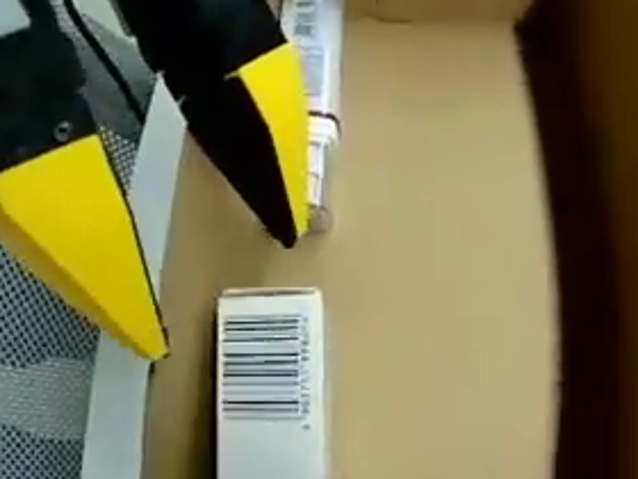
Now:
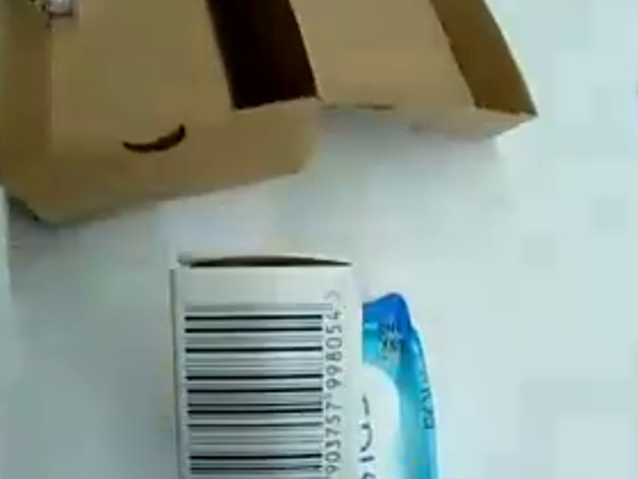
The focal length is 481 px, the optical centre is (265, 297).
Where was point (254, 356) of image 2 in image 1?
moved
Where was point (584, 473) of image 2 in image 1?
out of view
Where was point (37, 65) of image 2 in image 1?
hidden
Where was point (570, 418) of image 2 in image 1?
out of view
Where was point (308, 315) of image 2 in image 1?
moved
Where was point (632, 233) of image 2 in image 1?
out of view
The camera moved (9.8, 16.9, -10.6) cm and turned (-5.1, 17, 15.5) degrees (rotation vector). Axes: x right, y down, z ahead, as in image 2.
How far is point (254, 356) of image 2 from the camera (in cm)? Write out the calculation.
Same point in image 1: it moved, so can't triangulate
Depth ≈ 7.3 cm
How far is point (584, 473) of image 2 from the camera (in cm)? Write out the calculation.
Same point in image 1: out of view, so can't triangulate
Depth ≈ 27.2 cm
